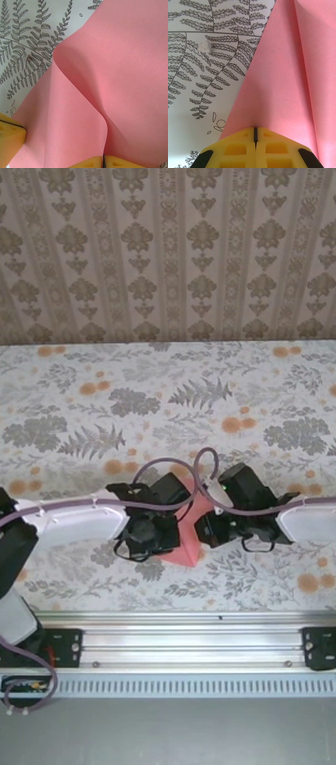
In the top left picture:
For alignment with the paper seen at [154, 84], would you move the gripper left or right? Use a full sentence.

To reach the paper seen at [154, 84], the hand has to go right.

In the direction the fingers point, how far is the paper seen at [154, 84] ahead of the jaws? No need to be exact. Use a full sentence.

For the fingertips to be even with the paper seen at [154, 84], the arm must advance 1 cm.

